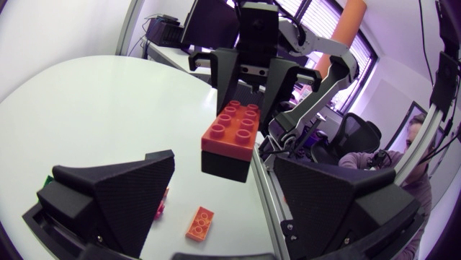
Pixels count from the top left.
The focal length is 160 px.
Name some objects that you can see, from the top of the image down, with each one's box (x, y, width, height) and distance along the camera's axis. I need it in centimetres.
1. black computer monitor: [182, 0, 57, 49], 114.0 cm
2. orange toy brick: [202, 100, 58, 62], 10.1 cm
3. black office chair: [310, 113, 70, 52], 123.3 cm
4. orange toy brick: [186, 207, 28, 35], 23.3 cm

